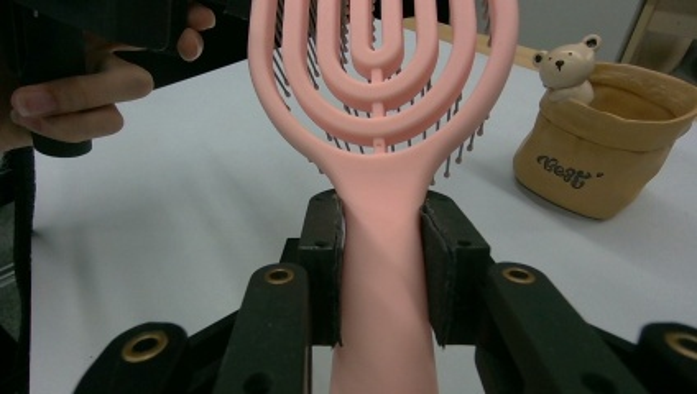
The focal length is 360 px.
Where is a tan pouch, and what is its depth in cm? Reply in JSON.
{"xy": [594, 150], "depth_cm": 20.8}
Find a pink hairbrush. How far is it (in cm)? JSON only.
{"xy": [378, 160], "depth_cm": 7.9}
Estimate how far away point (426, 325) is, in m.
0.074
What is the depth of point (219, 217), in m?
0.277
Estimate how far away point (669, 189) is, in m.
0.250
